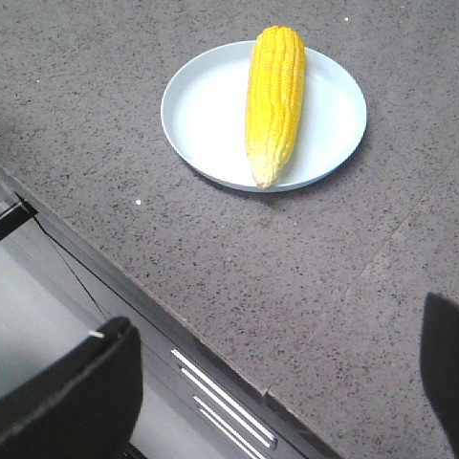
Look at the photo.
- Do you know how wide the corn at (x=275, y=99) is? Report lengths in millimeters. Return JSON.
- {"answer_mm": 49}
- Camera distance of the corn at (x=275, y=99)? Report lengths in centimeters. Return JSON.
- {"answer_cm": 38.7}
